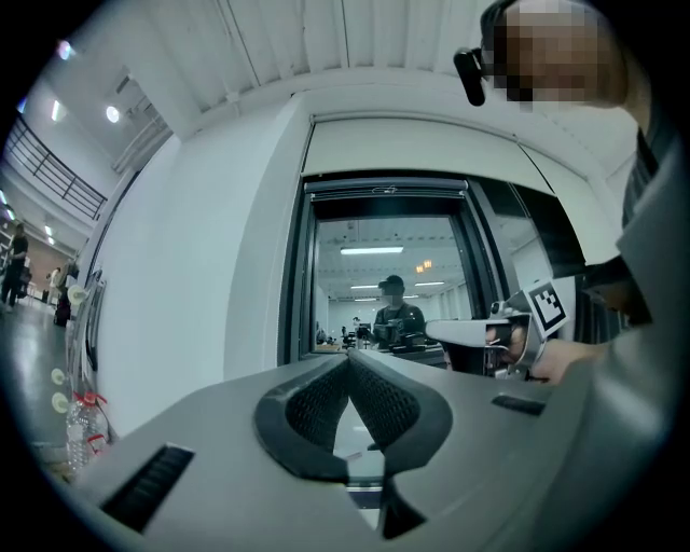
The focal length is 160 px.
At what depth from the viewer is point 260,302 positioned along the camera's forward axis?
42.1 cm

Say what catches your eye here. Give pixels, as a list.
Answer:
- window (388,291)

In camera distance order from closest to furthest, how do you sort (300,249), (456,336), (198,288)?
(456,336)
(198,288)
(300,249)

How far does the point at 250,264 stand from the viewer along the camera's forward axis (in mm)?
388

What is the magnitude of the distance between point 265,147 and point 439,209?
851mm

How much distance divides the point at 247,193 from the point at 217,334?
389mm

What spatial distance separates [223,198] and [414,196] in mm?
773

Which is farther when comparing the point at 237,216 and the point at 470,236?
the point at 470,236

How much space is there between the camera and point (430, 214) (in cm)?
78.3

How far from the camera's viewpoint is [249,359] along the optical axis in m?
0.34

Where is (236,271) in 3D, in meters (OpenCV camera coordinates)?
(-0.251, -0.006, 0.337)

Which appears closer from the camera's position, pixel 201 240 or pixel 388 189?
pixel 201 240

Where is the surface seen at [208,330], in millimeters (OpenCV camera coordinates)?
(-306, 128, 291)

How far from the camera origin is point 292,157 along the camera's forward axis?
63.1cm

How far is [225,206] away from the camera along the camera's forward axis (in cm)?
40.4

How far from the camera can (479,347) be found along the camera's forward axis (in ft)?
0.51

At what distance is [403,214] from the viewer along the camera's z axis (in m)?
0.80

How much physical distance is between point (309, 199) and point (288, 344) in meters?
0.62
